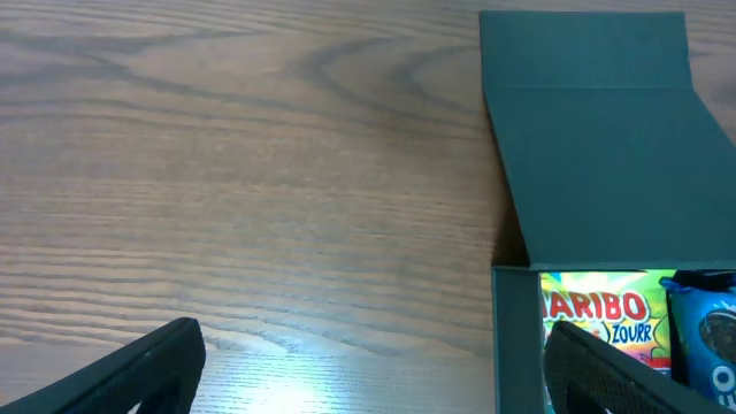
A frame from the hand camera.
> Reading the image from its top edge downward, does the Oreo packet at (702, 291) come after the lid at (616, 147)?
yes
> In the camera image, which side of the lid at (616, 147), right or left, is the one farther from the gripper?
right
